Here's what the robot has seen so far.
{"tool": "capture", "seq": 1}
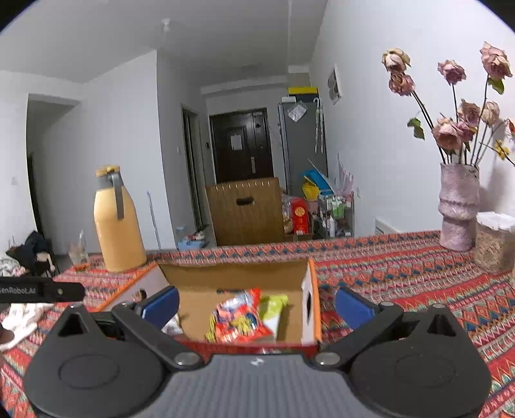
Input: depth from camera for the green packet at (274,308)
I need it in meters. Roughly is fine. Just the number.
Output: 0.37
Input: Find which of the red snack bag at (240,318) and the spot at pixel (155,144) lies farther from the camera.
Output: spot at pixel (155,144)
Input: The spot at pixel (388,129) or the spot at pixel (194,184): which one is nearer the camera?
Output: spot at pixel (388,129)
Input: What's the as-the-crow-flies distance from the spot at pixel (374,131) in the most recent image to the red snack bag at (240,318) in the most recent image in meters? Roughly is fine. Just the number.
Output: 1.46
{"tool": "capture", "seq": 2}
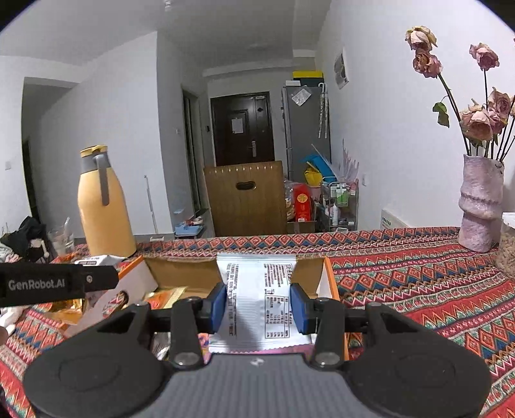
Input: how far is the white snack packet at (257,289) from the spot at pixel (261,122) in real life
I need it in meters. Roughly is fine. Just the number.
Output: 4.80
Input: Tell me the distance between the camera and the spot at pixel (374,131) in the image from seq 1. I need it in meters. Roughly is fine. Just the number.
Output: 1.30
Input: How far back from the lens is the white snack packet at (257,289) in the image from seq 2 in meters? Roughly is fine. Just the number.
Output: 0.14
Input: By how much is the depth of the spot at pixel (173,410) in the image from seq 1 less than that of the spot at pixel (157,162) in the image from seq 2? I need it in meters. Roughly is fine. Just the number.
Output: 2.51
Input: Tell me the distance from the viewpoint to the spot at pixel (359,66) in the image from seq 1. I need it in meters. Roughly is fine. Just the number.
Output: 1.25
